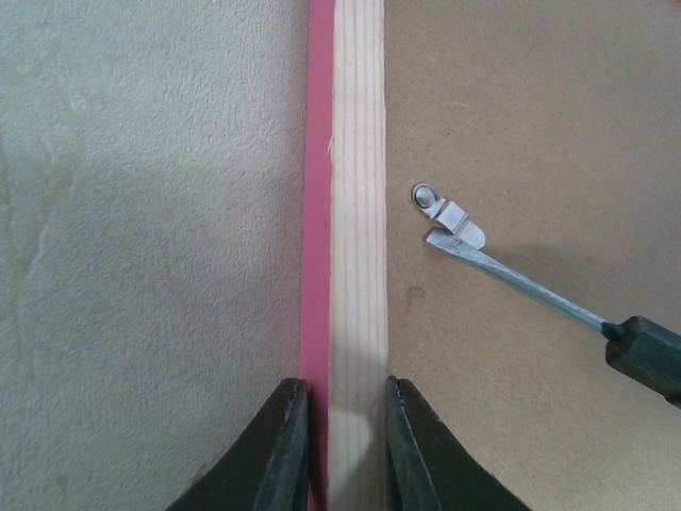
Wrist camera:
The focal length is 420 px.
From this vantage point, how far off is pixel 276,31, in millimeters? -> roughly 113 mm
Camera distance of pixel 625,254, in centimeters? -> roughly 14.1 cm
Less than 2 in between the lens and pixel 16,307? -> nope
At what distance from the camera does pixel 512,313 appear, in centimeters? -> roughly 12.1 cm
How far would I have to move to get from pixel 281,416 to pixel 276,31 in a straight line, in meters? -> roughly 0.099 m
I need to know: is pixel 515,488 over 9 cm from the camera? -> yep
